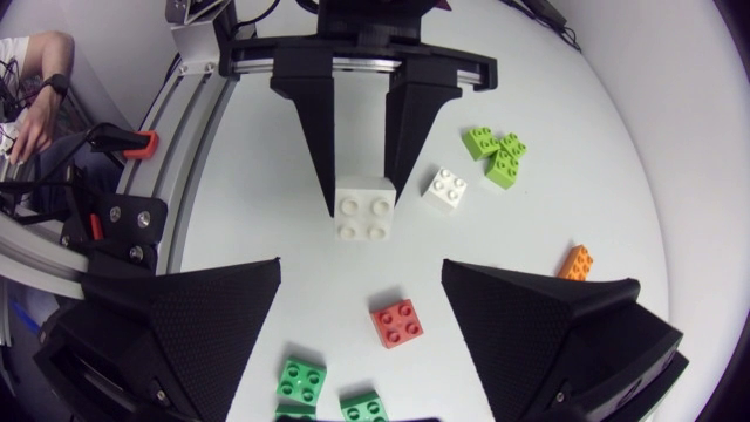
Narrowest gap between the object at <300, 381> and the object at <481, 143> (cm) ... 25.2 centimetres
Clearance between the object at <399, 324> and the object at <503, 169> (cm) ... 16.0 centimetres
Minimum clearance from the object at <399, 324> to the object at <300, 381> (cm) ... 4.8 centimetres
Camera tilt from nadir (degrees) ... 23°
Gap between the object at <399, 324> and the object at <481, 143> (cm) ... 17.1 centimetres
